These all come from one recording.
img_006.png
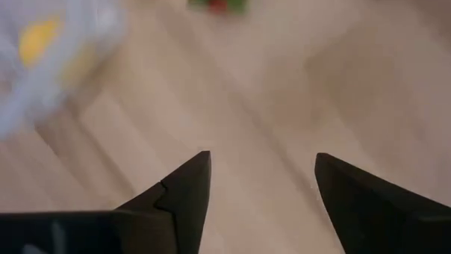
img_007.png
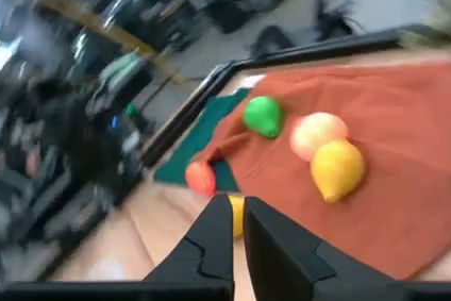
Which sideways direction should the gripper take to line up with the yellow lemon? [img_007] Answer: right
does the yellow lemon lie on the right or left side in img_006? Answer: left
